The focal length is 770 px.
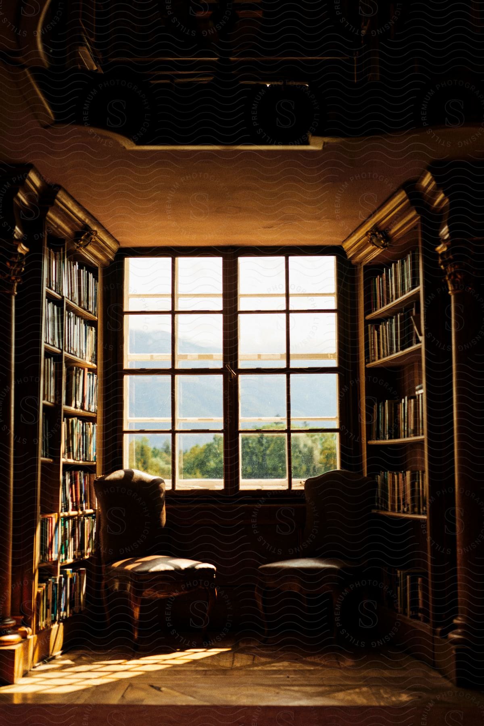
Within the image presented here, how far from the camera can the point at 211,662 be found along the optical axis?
427 cm

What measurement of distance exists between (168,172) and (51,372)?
4.34 feet

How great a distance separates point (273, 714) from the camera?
332cm

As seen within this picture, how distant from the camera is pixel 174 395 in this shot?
5461 millimetres

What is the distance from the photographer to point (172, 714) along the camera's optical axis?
3.33 metres

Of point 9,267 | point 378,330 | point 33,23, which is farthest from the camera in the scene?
point 378,330

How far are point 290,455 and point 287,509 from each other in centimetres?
38

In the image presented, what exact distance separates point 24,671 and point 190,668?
2.84 ft

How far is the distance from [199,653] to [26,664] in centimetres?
106

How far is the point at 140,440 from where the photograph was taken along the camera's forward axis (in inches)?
213

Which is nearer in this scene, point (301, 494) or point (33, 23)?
point (33, 23)

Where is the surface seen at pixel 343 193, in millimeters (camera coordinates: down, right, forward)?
(-978, 587, 4449)

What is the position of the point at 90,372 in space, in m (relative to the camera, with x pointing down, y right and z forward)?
(0.06, -1.05, 5.35)

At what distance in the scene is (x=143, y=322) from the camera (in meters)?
5.54

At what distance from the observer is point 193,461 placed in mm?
5391

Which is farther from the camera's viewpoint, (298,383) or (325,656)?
(298,383)

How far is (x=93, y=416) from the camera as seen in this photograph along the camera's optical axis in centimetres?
523

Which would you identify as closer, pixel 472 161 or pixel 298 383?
pixel 472 161

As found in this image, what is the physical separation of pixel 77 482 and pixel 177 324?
138cm

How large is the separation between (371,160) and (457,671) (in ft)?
8.40

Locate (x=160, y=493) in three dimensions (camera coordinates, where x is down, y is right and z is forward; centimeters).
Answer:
(85, -53, 503)

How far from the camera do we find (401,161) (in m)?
3.96

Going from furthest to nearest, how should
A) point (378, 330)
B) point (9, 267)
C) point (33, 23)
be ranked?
1. point (378, 330)
2. point (9, 267)
3. point (33, 23)
